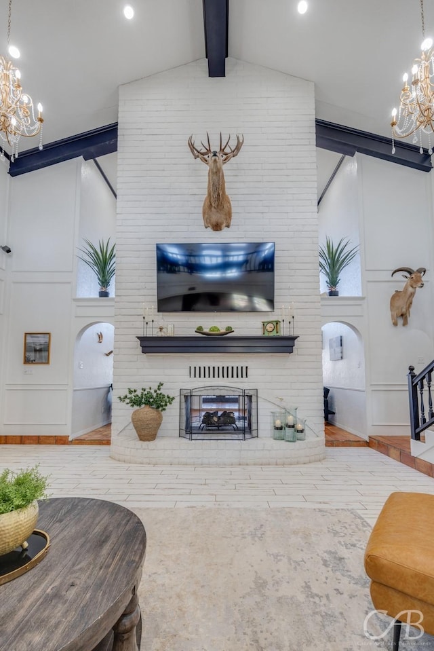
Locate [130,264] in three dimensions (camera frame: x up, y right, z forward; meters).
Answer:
(0.92, -1.31, 5.41)

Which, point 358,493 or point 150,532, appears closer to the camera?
point 150,532

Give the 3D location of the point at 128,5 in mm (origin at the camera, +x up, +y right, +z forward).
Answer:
(4006, -1110, 4480)

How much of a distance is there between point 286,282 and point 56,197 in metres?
4.38

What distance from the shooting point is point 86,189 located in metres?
6.82

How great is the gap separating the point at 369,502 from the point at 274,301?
2.87 m

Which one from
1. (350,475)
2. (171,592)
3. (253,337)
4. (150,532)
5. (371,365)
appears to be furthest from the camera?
(371,365)

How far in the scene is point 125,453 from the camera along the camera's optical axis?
187 inches

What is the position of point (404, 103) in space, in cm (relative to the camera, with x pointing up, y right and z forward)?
(228, 193, 367)

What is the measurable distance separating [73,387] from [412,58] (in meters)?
6.95

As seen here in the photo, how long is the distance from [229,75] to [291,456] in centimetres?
582

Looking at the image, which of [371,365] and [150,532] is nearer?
[150,532]

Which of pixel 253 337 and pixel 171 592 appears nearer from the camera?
pixel 171 592

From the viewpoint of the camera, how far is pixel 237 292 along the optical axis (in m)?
5.24

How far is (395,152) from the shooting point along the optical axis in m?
5.97

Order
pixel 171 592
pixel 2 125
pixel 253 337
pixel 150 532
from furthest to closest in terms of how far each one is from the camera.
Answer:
pixel 253 337
pixel 2 125
pixel 150 532
pixel 171 592

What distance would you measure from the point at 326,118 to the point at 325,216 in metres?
2.45

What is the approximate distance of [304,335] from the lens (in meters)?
5.24

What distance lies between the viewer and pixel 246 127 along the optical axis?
5.55 m

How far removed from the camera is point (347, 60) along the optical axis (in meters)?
5.03

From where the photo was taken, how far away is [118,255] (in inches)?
214

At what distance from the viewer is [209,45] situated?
5.00m

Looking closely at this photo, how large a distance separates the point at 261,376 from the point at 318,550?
2844 mm
